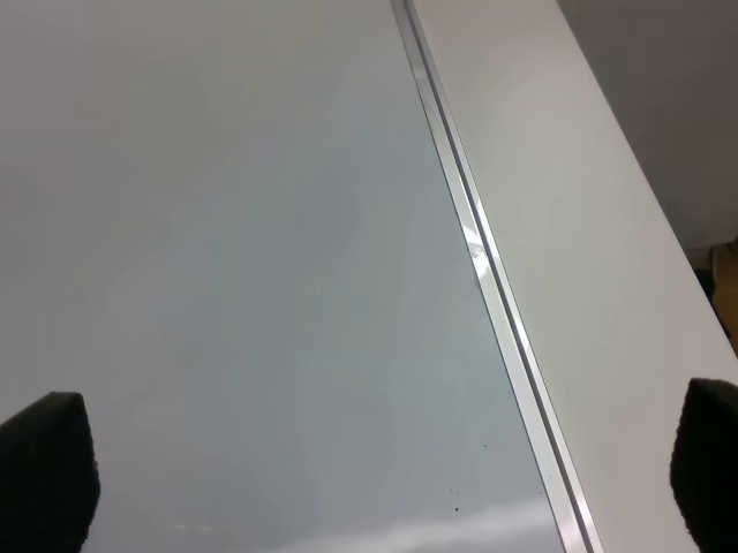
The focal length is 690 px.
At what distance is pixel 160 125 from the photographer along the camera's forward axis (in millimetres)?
506

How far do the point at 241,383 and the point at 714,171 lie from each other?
0.99 meters

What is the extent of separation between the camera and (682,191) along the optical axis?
1157 millimetres

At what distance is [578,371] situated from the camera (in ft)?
1.30

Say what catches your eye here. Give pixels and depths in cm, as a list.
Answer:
- whiteboard (231, 230): 45.0 cm

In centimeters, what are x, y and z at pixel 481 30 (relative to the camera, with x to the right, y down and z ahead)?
(9.4, -20.6, 57.5)

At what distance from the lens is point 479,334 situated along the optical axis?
1.341 ft

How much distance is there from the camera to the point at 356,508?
0.35 meters

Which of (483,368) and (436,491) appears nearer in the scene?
(436,491)

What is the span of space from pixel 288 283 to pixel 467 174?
151mm

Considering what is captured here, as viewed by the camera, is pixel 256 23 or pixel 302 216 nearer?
pixel 302 216

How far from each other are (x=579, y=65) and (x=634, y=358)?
263mm

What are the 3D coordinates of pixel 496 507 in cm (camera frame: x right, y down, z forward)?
(6.5, 11.4, 35.2)

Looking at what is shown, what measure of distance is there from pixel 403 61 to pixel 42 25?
0.30 m

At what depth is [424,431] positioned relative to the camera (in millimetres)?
374

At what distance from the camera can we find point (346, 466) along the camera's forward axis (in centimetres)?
36.2

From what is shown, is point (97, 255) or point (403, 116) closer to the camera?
point (97, 255)

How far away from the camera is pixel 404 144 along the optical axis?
49.8 cm
